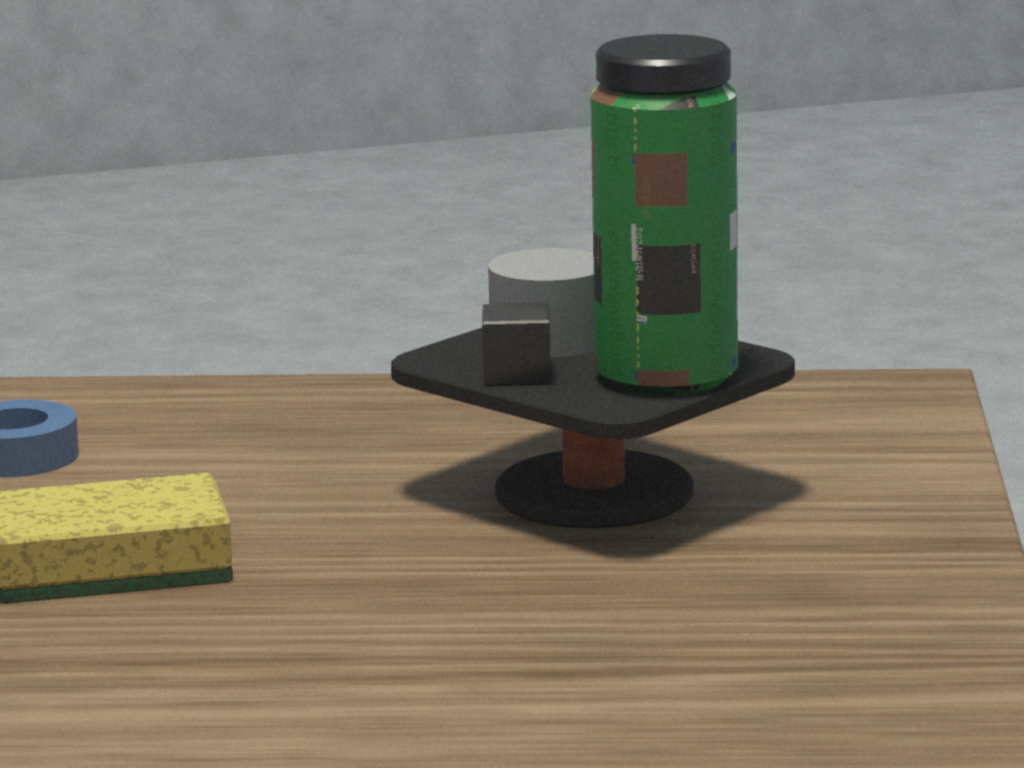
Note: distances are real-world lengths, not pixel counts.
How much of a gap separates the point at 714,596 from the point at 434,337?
2.575 metres

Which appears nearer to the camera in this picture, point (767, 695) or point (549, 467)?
point (767, 695)

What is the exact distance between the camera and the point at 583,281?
1457 millimetres

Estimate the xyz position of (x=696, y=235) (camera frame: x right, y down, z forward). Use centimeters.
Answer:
(7.7, -6.2, 138.0)

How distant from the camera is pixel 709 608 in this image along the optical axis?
1.343m

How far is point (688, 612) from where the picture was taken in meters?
1.339

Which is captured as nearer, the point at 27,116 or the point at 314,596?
the point at 314,596

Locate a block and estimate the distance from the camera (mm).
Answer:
[516, 344], 1417 mm

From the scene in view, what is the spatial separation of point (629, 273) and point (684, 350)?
40 mm

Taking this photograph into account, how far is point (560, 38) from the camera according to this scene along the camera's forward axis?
4.891m

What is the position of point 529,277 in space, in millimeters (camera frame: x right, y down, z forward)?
(8, -47, 1457)

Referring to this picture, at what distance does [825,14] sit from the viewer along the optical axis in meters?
5.000

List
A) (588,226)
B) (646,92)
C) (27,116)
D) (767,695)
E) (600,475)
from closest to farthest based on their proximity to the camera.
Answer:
(767,695) < (646,92) < (600,475) < (588,226) < (27,116)

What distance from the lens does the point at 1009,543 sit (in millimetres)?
1406

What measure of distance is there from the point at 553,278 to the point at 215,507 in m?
0.185

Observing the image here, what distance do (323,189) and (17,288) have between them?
595 mm

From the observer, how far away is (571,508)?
143.8 cm

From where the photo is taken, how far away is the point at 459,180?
464.8 centimetres
